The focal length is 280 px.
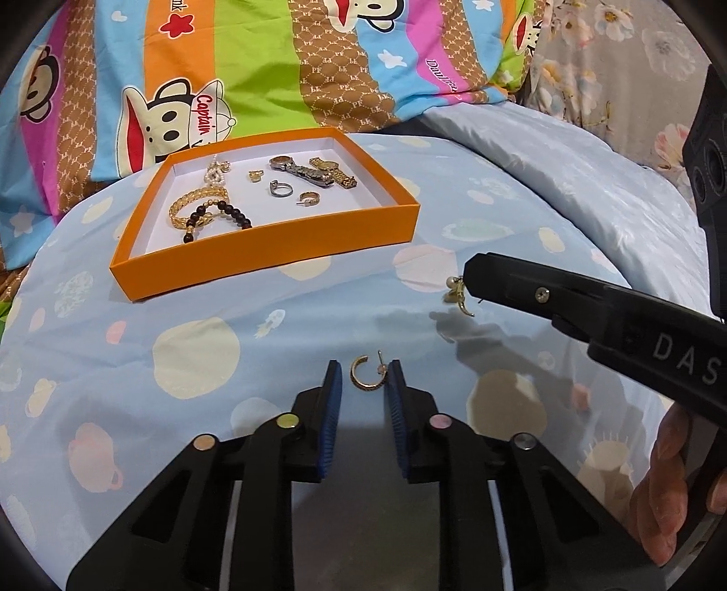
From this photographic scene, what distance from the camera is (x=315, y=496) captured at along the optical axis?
0.091 meters

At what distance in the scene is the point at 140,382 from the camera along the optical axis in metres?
0.110

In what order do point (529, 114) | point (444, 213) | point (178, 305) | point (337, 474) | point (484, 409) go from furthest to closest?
point (529, 114), point (444, 213), point (178, 305), point (484, 409), point (337, 474)

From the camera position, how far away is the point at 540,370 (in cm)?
13.6

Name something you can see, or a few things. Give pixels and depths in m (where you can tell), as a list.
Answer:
- pale blue pillow (568, 182): 0.274 m
- gold hoop earring (366, 375)
- gold pearl earring (459, 293)
- striped cartoon-print blanket (255, 68): 0.329 m
- orange tray (273, 262): 0.166 m

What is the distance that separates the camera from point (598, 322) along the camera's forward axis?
6.3cm

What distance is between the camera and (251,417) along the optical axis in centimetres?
11.0

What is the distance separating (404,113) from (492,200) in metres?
0.275

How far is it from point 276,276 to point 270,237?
25 millimetres

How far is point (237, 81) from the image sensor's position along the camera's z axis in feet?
1.081

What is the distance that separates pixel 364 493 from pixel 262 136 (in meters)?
0.340

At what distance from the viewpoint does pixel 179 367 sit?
0.394 feet

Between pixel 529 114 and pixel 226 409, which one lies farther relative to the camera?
pixel 529 114

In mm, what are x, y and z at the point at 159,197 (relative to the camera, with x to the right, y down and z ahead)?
(-198, -95, 207)

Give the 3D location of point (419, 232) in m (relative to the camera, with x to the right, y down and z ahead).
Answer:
(0.043, -0.049, 0.208)

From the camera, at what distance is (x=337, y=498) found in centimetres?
9.2

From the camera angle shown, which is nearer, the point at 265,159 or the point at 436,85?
the point at 265,159

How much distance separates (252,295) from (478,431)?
0.141m
